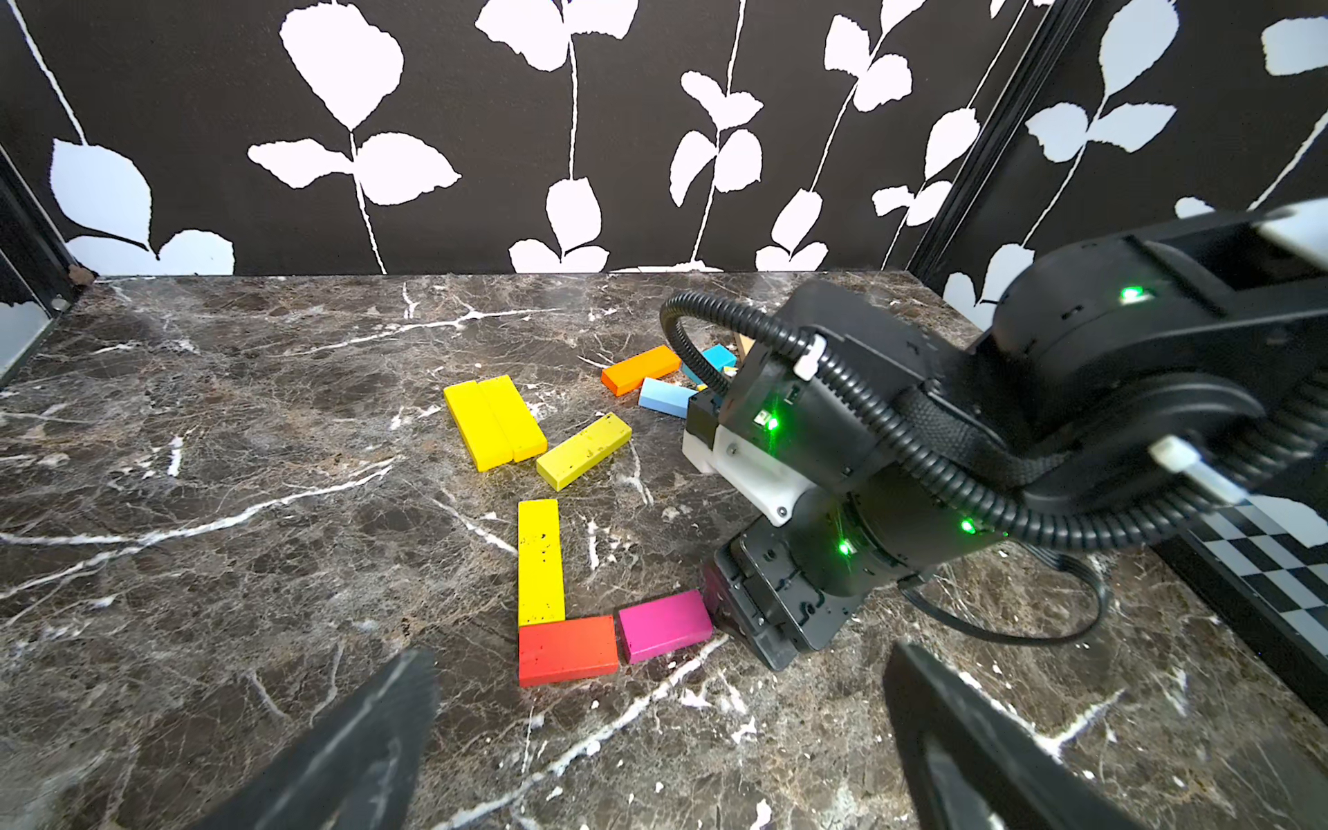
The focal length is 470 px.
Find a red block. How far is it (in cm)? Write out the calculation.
Pixel: (569, 649)
Opposite edges: (519, 657), (616, 643)
Size in the image = √((616 − 519)² + (657 − 643)²) = 98 px
Actual size ≈ 5.9 cm
Distance = focal length × actual size ÷ size in the image = 470 × 5.9 ÷ 98 = 28.3 cm
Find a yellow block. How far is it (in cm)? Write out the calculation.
Pixel: (592, 445)
Opposite edges: (544, 478), (623, 421)
Size in the image = √((623 − 544)² + (478 − 421)²) = 97 px
Actual size ≈ 8.9 cm
Distance = focal length × actual size ÷ size in the image = 470 × 8.9 ÷ 97 = 43.1 cm
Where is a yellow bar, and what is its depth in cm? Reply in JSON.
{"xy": [528, 442], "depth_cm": 40.1}
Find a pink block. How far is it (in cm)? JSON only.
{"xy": [671, 624], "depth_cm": 31.1}
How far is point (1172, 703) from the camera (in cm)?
35.1
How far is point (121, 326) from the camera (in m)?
0.43
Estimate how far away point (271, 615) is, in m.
0.29
